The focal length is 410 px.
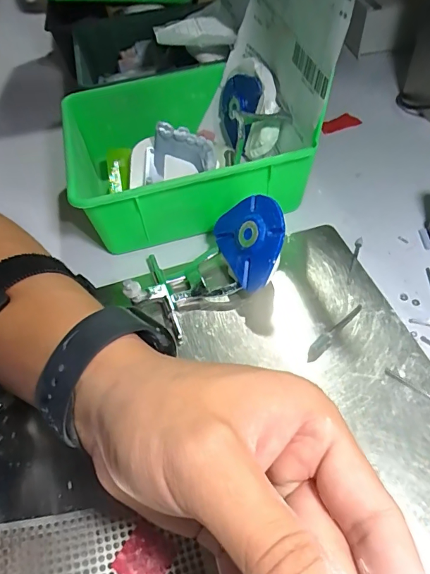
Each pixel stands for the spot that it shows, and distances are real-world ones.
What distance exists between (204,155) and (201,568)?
258mm

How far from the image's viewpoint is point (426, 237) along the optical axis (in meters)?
0.30

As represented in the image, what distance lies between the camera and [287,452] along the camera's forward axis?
0.467 ft

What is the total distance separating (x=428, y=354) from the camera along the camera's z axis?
249 millimetres

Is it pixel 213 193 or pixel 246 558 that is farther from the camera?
pixel 213 193

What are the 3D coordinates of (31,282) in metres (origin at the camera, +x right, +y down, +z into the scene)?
(-0.095, -0.002, 0.213)

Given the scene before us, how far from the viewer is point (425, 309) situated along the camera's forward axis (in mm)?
267

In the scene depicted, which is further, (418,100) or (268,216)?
(418,100)

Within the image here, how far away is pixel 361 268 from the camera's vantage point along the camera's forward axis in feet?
0.95

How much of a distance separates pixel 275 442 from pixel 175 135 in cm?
23.9

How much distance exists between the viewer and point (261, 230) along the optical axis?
0.26 meters

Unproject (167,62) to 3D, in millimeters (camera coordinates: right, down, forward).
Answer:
(-45, -214, 393)

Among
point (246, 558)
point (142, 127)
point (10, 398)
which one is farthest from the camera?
point (142, 127)

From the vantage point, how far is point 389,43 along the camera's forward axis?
18.17 inches

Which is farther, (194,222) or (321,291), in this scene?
(194,222)

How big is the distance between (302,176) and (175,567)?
0.25 meters

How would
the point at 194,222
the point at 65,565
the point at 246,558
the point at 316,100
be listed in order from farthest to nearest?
1. the point at 194,222
2. the point at 316,100
3. the point at 65,565
4. the point at 246,558

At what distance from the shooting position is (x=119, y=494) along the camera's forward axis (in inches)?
7.00

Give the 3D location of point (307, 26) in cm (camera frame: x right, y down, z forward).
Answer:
(5.9, -16.6, 26.2)

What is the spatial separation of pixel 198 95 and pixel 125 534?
0.34 meters

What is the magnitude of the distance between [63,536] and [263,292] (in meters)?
0.18

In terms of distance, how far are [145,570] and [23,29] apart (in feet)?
2.98

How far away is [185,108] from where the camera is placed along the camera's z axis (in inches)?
15.11
